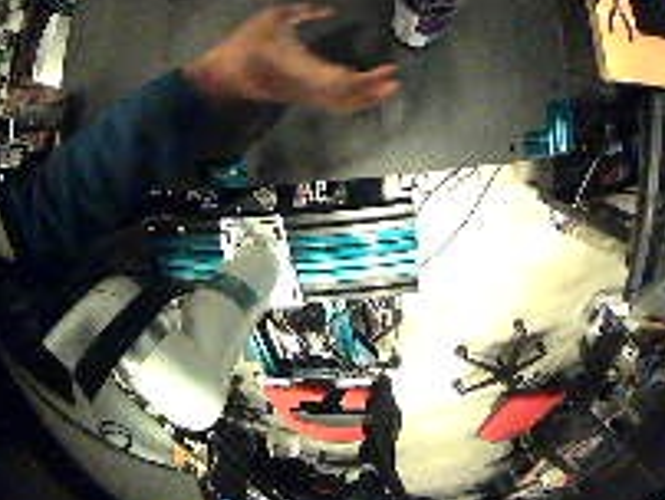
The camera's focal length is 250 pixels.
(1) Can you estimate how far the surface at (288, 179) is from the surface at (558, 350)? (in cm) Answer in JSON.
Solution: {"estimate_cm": 222.1}
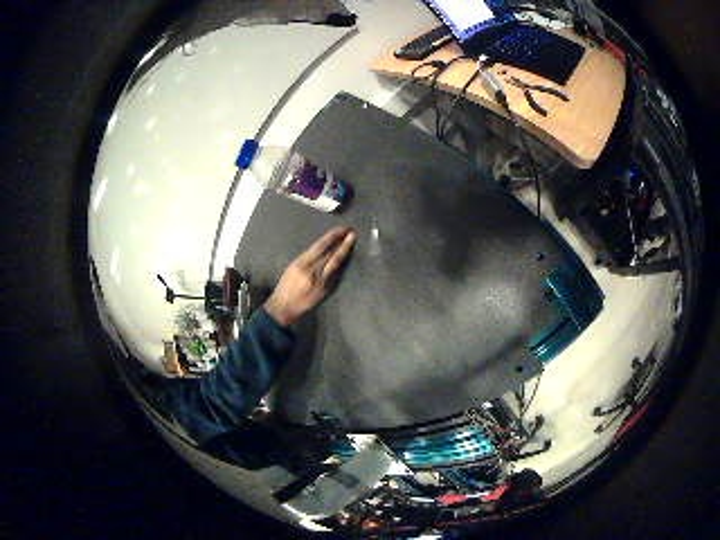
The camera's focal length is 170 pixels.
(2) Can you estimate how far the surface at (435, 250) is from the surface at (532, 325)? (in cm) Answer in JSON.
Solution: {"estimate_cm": 14.5}
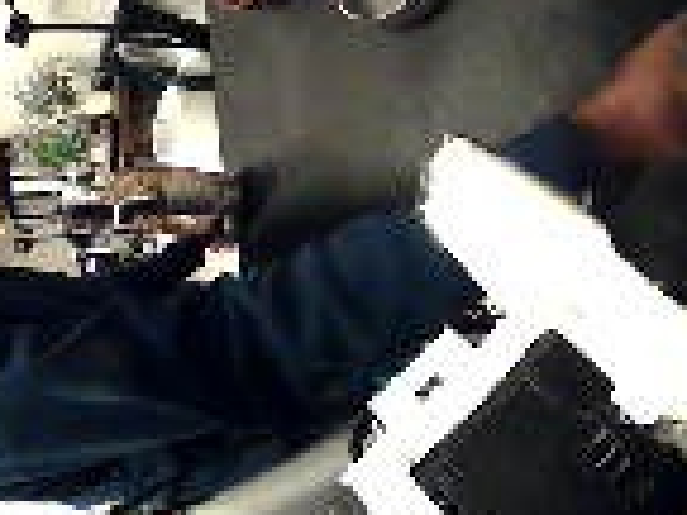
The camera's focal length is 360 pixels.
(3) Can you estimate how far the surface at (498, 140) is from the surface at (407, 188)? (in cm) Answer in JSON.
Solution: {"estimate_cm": 12.2}
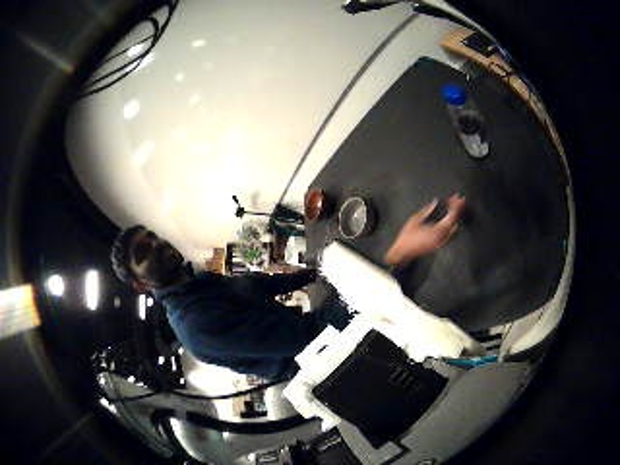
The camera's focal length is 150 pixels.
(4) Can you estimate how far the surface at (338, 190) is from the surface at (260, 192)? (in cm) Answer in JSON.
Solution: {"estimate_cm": 70.2}
